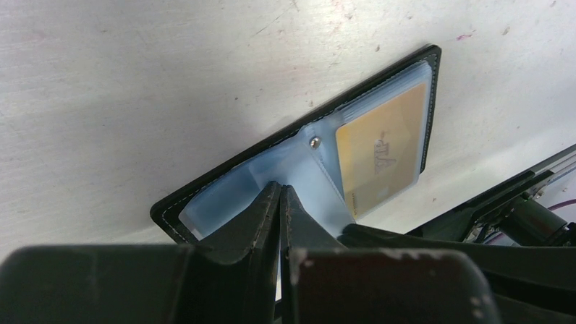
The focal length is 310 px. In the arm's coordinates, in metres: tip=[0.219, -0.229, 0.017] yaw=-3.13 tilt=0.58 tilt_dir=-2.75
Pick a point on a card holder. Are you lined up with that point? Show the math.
Card holder: pixel (294, 159)
Where the gripper would land: (270, 176)
Error right in the image ≈ 0.011 m
Error up in the image ≈ 0.011 m
Image right, in the arm's axes = (cos(yaw), sin(yaw)) = (cos(-3.13), sin(-3.13)) = (-1.000, -0.012)
Image up, in the arm's axes = (-sin(yaw), cos(yaw)) = (0.012, -1.000)
Move = error right × image right + error up × image up = 0.011 × (-1.000, -0.012) + 0.011 × (0.012, -1.000) = (-0.011, -0.011) m
New position = tip + move = (0.219, -0.229) + (-0.011, -0.011) = (0.208, -0.240) m
Distance to move = √((-0.011)² + (-0.011)²) = 0.016 m
Lined up (within 0.02 m)? 0.016 < 0.02, so yes
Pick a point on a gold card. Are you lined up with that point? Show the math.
Gold card: pixel (377, 139)
Where the gripper would land: (270, 176)
Error right in the image ≈ 0.056 m
Error up in the image ≈ 0.010 m
Image right, in the arm's axes = (cos(yaw), sin(yaw)) = (cos(-3.13), sin(-3.13)) = (-1.000, -0.012)
Image up, in the arm's axes = (-sin(yaw), cos(yaw)) = (0.012, -1.000)
Move = error right × image right + error up × image up = 0.056 × (-1.000, -0.012) + 0.010 × (0.012, -1.000) = (-0.056, -0.011) m
New position = tip + move = (0.219, -0.229) + (-0.056, -0.011) = (0.163, -0.240) m
Distance to move = √((-0.056)² + (-0.011)²) = 0.057 m
Lined up (within 0.02 m)? 0.057 ≥ 0.02, so no
